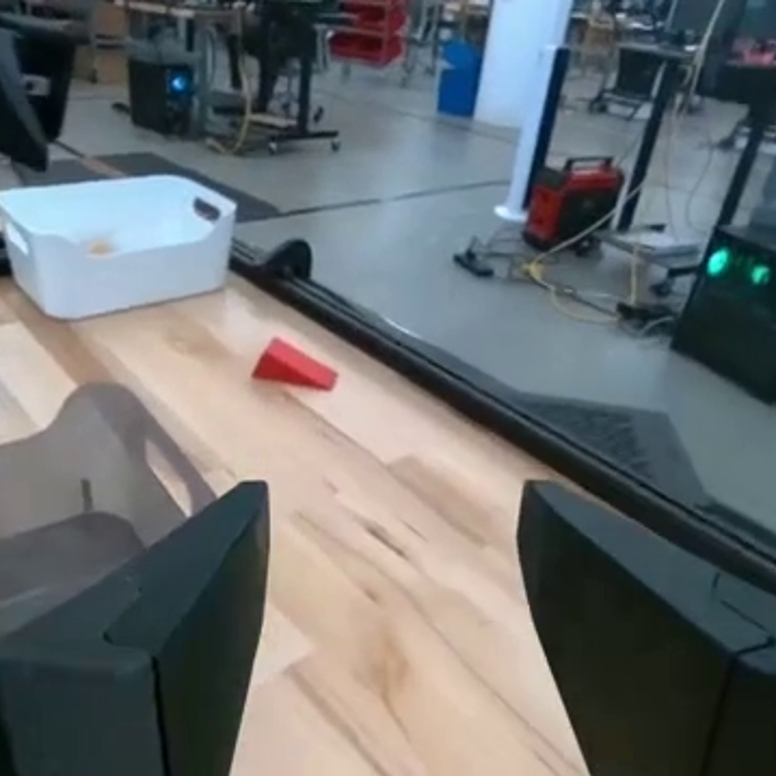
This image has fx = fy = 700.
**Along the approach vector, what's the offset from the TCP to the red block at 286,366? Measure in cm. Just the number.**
42.8

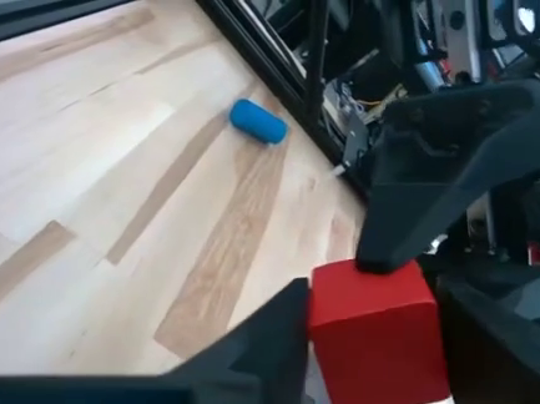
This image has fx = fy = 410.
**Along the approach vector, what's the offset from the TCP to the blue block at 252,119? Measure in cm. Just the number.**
35.5

